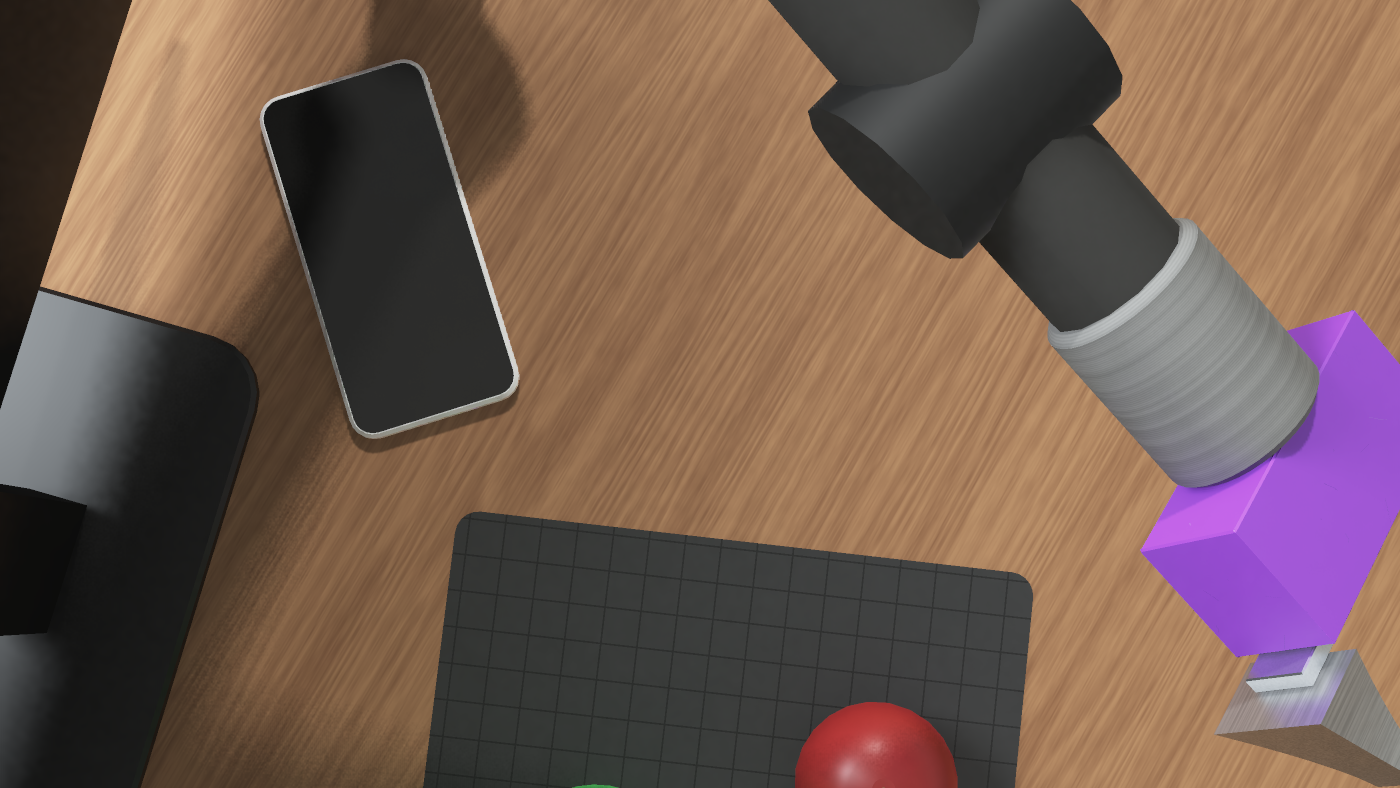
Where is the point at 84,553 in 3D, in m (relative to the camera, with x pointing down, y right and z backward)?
(0.066, -0.256, -0.855)

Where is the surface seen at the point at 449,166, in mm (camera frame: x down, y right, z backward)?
(-97, -107, -875)

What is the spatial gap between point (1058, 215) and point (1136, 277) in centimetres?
3.0

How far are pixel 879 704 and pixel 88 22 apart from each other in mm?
406

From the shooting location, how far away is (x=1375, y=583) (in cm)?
87.2

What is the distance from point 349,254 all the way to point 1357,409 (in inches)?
16.95

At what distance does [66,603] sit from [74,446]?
2.57 inches

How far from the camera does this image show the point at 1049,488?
0.87 metres

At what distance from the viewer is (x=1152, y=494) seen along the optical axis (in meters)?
0.87

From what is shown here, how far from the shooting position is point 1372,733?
60.8 centimetres

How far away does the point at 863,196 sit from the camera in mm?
885

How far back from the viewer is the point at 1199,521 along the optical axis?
0.61 metres

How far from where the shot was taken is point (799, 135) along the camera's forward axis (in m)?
0.89

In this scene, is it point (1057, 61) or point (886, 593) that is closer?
point (1057, 61)

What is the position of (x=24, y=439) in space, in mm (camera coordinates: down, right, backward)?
(19, -282, -859)

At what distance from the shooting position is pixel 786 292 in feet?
2.89

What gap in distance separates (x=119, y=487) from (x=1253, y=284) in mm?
489

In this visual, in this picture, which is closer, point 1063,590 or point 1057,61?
point 1057,61

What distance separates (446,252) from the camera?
34.30 inches

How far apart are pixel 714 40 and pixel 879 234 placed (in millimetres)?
111
